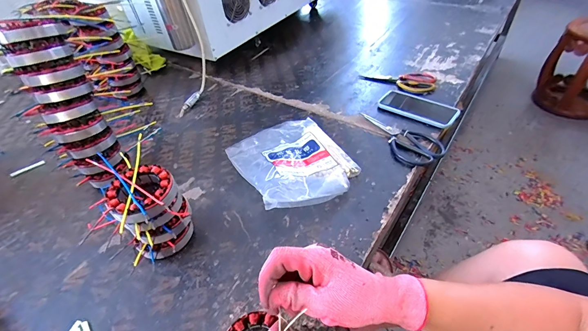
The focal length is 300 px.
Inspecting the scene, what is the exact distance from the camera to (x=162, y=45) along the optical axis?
96.5 centimetres

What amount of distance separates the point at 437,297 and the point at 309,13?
1.268 meters

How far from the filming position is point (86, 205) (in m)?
0.561

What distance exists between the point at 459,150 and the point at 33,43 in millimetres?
1430

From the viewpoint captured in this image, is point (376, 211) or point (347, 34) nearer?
point (376, 211)

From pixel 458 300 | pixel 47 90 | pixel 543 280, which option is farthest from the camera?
pixel 47 90

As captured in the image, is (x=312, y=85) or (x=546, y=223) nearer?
(x=312, y=85)

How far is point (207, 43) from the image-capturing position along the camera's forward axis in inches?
32.77

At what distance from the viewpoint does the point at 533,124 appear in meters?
1.395

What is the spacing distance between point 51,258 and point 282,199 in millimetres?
387

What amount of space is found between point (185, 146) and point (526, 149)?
139.4 cm

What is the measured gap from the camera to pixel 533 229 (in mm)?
1039

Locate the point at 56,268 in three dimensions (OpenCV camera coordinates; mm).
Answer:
(-370, 161, 463)

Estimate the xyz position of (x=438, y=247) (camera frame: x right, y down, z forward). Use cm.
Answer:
(49.9, 28.2, 102.2)

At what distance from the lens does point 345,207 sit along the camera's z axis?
0.502 metres

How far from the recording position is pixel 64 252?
0.485 meters

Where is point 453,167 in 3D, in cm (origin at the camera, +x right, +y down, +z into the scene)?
(68.1, 0.8, 126.3)

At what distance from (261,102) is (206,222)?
0.371m

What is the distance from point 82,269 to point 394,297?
459mm

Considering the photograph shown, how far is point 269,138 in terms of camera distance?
638mm

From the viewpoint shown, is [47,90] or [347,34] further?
[347,34]

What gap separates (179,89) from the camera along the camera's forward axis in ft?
2.763

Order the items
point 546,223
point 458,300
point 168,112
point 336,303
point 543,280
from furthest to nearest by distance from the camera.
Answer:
point 546,223 > point 168,112 > point 543,280 > point 458,300 > point 336,303
